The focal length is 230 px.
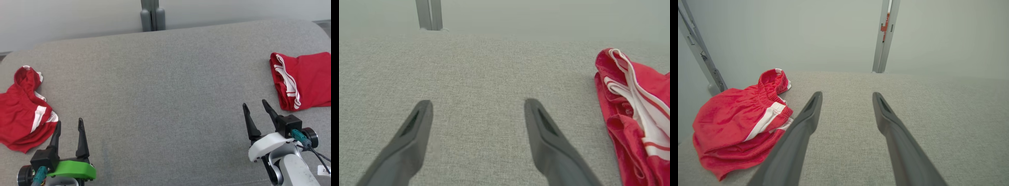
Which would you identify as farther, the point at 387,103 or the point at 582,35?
the point at 582,35

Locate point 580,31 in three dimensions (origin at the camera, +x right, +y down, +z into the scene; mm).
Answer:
(228, -186, 729)

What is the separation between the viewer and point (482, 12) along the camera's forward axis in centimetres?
68.7

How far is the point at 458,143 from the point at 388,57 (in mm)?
190

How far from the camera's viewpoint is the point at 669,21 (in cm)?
71.8

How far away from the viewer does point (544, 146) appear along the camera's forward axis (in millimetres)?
85

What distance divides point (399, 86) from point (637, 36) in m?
0.729

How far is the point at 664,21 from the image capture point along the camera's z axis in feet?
2.348

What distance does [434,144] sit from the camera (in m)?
0.206

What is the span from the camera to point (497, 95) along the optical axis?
0.269m

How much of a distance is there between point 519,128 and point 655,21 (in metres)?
0.684

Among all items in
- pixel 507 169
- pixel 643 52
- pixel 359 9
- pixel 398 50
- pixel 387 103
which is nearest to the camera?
pixel 507 169

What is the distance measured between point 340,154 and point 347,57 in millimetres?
180

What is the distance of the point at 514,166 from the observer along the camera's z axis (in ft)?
0.657

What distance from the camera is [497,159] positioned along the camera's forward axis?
20.3 cm

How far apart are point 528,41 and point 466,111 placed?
21.1cm

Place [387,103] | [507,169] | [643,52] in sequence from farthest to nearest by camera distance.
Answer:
[643,52] → [387,103] → [507,169]

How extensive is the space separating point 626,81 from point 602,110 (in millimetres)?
40

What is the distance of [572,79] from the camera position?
0.312 metres

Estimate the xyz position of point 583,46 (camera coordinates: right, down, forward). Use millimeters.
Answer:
(133, -80, 409)

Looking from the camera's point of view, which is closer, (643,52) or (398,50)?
(398,50)

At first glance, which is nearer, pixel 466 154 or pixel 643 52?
pixel 466 154

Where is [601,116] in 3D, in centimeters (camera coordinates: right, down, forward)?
(10.2, 2.5, 26.2)
